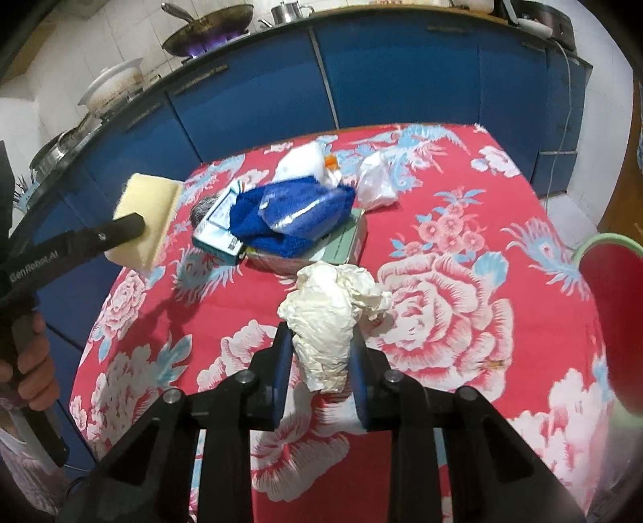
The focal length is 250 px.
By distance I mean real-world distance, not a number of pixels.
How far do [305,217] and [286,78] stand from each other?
515 mm

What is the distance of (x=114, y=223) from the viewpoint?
0.404 feet

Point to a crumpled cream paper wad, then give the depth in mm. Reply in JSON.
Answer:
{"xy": [333, 305], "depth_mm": 105}

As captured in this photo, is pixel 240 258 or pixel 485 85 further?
pixel 485 85

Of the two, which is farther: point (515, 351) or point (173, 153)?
point (173, 153)

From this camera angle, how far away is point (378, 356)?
0.302ft

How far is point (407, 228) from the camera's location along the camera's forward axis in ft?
0.648

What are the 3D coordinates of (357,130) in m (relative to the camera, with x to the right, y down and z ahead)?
(0.060, -0.221, 0.354)

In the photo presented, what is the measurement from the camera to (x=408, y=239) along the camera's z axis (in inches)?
7.46

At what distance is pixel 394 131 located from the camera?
32.4cm

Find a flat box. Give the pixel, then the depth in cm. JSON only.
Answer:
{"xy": [342, 241], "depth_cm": 17.2}

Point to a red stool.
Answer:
(611, 322)

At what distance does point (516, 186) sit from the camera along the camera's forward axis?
0.193 metres

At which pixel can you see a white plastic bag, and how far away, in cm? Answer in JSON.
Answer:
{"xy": [375, 181], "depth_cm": 21.0}

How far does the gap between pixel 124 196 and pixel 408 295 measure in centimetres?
23.3

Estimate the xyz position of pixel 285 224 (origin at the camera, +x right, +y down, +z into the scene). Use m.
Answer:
(-0.022, -0.027, 0.156)

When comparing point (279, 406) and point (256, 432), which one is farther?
point (256, 432)

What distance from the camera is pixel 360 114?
21.69 inches

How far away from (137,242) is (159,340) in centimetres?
10.5

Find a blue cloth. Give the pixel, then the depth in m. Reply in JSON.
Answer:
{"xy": [248, 219], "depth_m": 0.175}

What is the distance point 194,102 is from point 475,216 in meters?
0.635

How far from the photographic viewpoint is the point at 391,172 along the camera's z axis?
0.256 m
